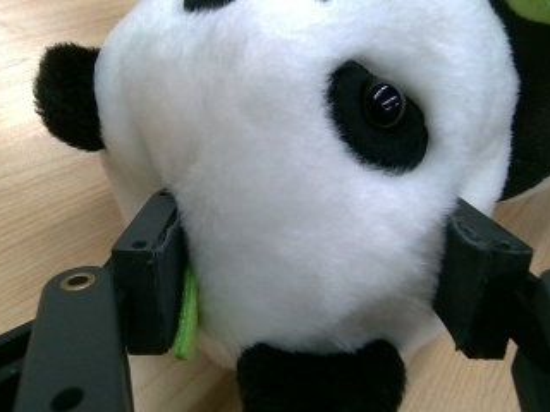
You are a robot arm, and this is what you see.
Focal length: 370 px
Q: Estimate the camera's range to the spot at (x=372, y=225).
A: 7.6 centimetres from the camera.
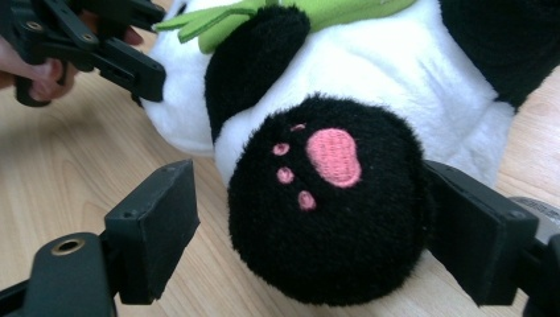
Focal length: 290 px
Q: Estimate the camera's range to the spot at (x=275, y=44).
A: 11.0 centimetres from the camera.
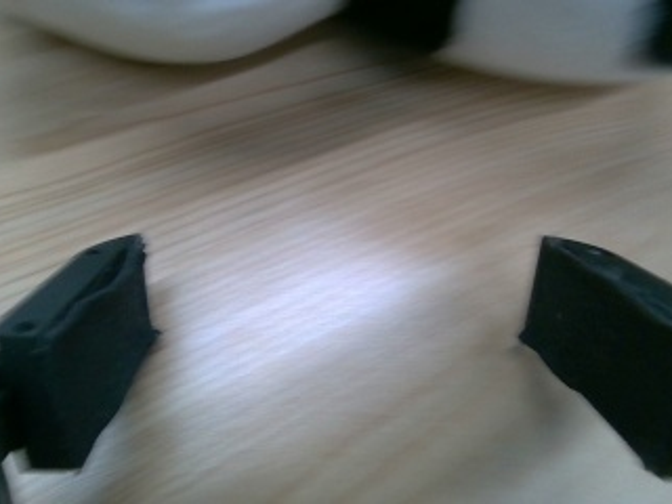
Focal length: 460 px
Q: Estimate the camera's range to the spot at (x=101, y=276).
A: 7.3 centimetres from the camera.
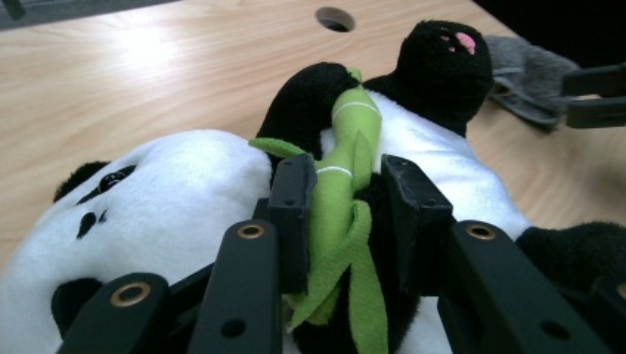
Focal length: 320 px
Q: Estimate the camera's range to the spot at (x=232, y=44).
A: 31.4 centimetres from the camera.
